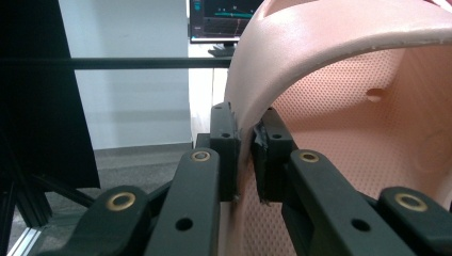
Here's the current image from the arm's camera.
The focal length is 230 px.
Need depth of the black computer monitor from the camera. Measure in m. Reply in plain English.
That's 1.447 metres.

